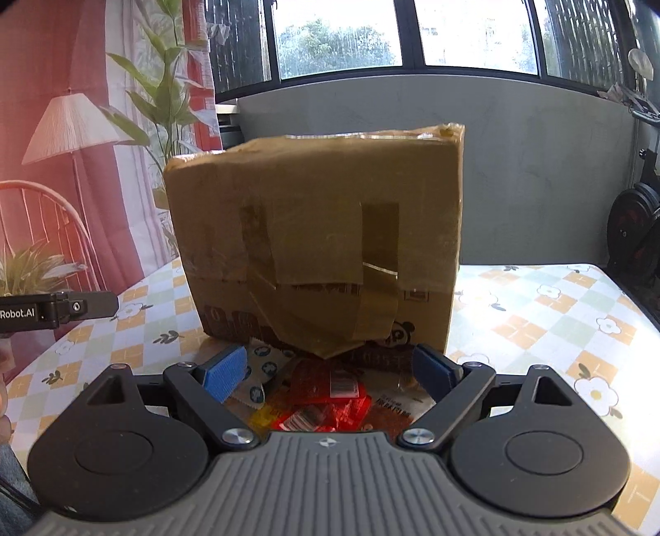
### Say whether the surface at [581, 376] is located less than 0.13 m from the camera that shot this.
nope

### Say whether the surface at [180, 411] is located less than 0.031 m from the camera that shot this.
nope

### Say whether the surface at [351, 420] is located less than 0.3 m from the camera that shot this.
yep

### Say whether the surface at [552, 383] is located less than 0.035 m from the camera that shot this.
nope

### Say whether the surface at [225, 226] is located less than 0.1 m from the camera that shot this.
nope

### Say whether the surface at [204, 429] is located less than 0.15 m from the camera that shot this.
yep

